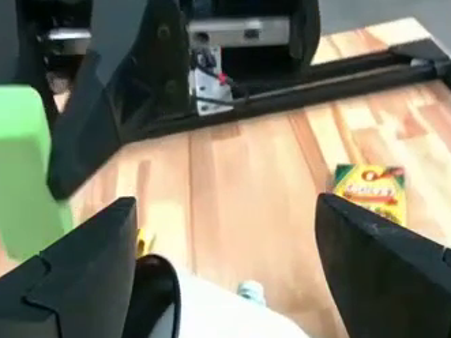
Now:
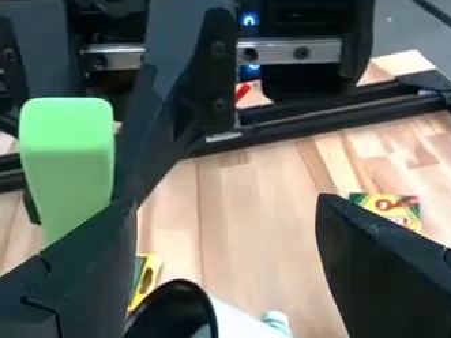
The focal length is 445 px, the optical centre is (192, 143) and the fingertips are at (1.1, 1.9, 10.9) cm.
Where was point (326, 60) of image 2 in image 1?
[276, 42]
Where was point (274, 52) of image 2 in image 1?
[225, 34]
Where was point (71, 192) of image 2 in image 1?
[7, 177]
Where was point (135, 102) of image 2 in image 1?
[77, 89]
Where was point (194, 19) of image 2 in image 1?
[136, 6]
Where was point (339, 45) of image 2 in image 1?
[288, 27]
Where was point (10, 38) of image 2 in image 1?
out of view
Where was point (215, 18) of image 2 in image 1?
[157, 5]
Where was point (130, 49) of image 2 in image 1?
[81, 35]
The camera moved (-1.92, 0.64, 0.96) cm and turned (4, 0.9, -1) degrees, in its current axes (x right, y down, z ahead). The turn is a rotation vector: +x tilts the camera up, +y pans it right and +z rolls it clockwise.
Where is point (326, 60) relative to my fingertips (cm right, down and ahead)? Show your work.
Match in image 1: (276, 42)
Lens distortion: small
Without the rotation = (276, 42) rotated by (-4, -0.9, 1) degrees = (269, 76)
Shift in x = 269 − 326 = -57 px
Pixels from centre = 269 − 192 = 77 px
Depth = (focal length × move right − pixels from centre × move ahead) ÷ shift = (445 × (-1.92) − 77 × 0.96) ÷ (-57) = (-854.4 − 73.92) ÷ (-57) = -928.32 ÷ (-57) = 16.3 cm
Right of the camera = (x − centre x) × depth ÷ focal length = (326 − 192) × 16.3 ÷ 445 = 4.9 cm
Down from the camera = (y − centre y) × depth ÷ focal length = (60 − 143) × 16.3 ÷ 445 = -3.0 cm
Offset = (right, down, depth) − fingertips = (4.9, -3.0, 16.3) − (1.1, 1.9, 10.9) = (3.8, -4.9, 5.4) cm
Would closing now pinch that exact spot? no
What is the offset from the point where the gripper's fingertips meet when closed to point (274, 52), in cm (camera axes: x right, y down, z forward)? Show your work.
Match in image 1: (225, 34)
Lens distortion: small
Without the rotation = (225, 34) rotated by (-4, -0.9, 1) degrees = (219, 67)
Shift in x = 219 − 274 = -55 px
Pixels from centre = 219 − 192 = 27 px
Depth = (focal length × move right − pixels from centre × move ahead) ÷ shift = (445 × (-1.92) − 27 × 0.96) ÷ (-55) = (-854.4 − 25.92) ÷ (-55) = -880.32 ÷ (-55) = 16.0 cm
Right of the camera = (x − centre x) × depth ÷ focal length = (274 − 192) × 16.0 ÷ 445 = 2.9 cm
Down from the camera = (y − centre y) × depth ÷ focal length = (52 − 143) × 16.0 ÷ 445 = -3.3 cm
Offset = (right, down, depth) − fingertips = (2.9, -3.3, 16.0) − (1.1, 1.9, 10.9) = (1.8, -5.2, 5.1) cm
Would closing now pinch that exact spot? no
